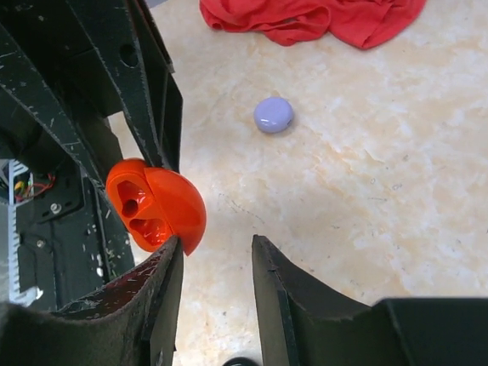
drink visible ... N.
